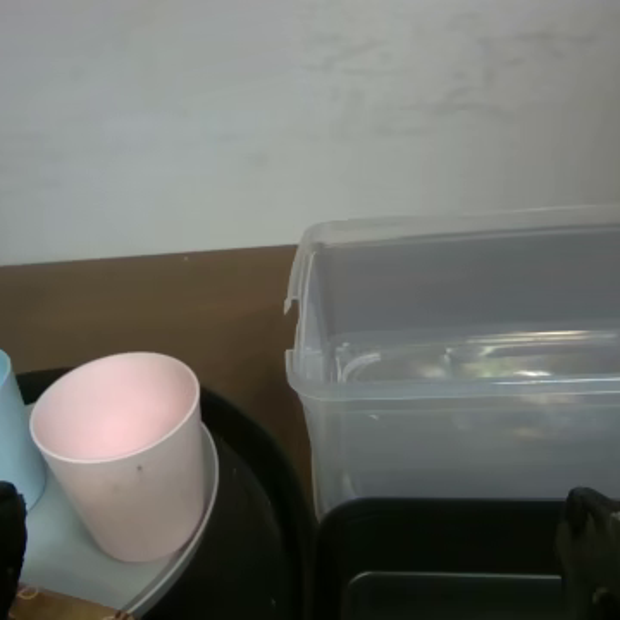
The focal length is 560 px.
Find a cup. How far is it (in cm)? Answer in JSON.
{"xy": [114, 422], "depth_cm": 28.5}
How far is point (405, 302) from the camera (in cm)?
40.4
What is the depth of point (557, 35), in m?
0.52
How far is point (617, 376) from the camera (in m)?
0.22
